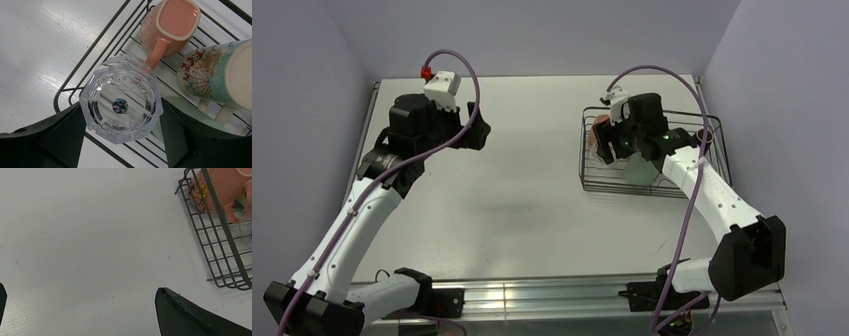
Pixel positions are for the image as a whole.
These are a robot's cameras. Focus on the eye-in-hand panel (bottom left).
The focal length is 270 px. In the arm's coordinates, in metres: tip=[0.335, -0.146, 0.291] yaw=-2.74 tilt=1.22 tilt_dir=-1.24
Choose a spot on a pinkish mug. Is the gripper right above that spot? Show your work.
Pinkish mug: at (229, 175)
Spot straight below the gripper: (53, 328)
Offset right in the picture ≈ 0.246 m
Offset up in the picture ≈ 0.224 m
Picture right, in the arm's axes = (cos(yaw), sin(yaw)) = (cos(-2.74), sin(-2.74)) = (-0.920, -0.391)
Picture up, in the arm's axes = (-sin(yaw), cos(yaw)) = (0.391, -0.920)
Move = offset right * picture right + offset up * picture up = 0.246 * (-0.920, -0.391) + 0.224 * (0.391, -0.920) = (-0.139, -0.302) m
Target = tip + move = (0.335, -0.146) + (-0.139, -0.302) = (0.196, -0.448) m
Length of the move = sqrt((-0.139)^2 + (-0.302)^2) = 0.332 m
Lined up (within 0.02 m)? 0.332 >= 0.02, so no
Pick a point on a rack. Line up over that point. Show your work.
Rack: at (214, 265)
Spot straight below the gripper: (53, 328)
Offset right in the picture ≈ 0.283 m
Offset up in the picture ≈ 0.118 m
Picture right, in the arm's axes = (cos(yaw), sin(yaw)) = (cos(-2.74), sin(-2.74)) = (-0.920, -0.391)
Picture up, in the arm's axes = (-sin(yaw), cos(yaw)) = (0.391, -0.920)
Move = offset right * picture right + offset up * picture up = 0.283 * (-0.920, -0.391) + 0.118 * (0.391, -0.920) = (-0.214, -0.219) m
Target = tip + move = (0.335, -0.146) + (-0.214, -0.219) = (0.121, -0.365) m
Length of the move = sqrt((-0.214)^2 + (-0.219)^2) = 0.306 m
Lined up before the move (within 0.02 m)? 0.306 >= 0.02, so no
